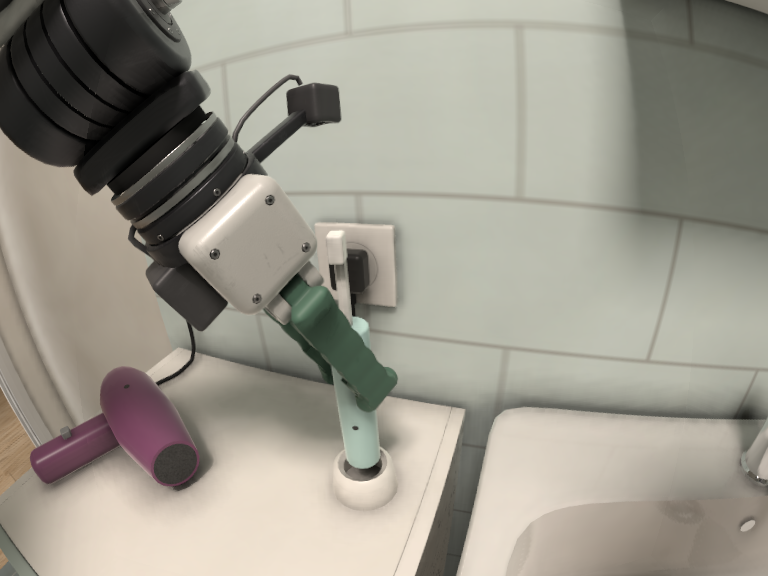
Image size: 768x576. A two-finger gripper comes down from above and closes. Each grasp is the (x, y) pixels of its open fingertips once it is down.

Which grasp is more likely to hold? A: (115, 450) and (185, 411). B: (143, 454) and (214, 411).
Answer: A

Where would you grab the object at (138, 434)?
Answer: [[107, 436], [176, 399]]

